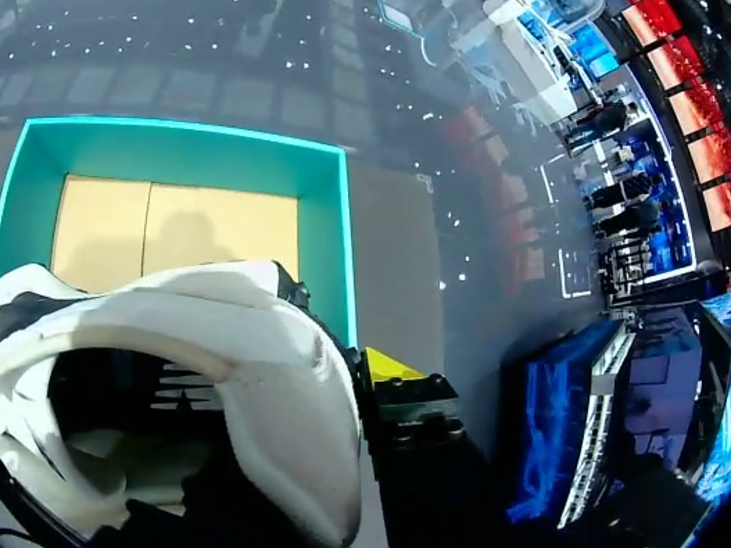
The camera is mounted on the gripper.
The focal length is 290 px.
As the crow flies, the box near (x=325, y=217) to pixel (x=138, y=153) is 230 millimeters.
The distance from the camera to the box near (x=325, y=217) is 325 millimeters.
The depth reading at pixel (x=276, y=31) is 428 millimeters.
